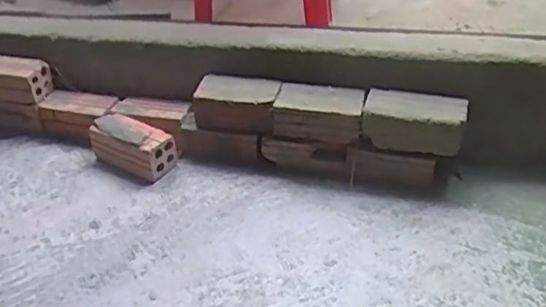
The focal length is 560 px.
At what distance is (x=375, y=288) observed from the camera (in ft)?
2.930

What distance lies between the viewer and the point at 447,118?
1011mm

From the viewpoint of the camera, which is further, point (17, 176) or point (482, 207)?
point (17, 176)

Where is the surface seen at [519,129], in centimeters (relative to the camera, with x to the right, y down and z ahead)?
(48.0, -4.6, 108.5)

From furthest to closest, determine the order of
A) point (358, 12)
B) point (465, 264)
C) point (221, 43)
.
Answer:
point (358, 12)
point (221, 43)
point (465, 264)

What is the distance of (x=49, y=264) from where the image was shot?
3.173ft

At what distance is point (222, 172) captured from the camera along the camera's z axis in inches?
45.61

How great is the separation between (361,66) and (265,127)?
230 mm

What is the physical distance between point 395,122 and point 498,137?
22.0cm

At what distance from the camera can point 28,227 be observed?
3.484 feet

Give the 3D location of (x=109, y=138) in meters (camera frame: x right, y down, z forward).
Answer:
(-0.341, -0.031, 1.165)

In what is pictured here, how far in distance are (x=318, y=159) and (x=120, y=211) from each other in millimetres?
403

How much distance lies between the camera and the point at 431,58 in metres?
1.064

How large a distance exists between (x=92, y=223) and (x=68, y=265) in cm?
11.0

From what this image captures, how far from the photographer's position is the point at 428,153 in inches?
41.44

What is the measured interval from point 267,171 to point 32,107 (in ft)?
1.906

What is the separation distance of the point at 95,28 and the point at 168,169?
397 mm

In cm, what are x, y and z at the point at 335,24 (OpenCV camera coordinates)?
(14.6, -30.2, 130.4)

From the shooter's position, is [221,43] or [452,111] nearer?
[452,111]

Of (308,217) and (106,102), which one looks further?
(106,102)

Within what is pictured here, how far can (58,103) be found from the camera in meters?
1.287

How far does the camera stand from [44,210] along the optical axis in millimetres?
1089

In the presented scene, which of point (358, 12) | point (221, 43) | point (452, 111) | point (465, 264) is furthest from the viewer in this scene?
point (358, 12)
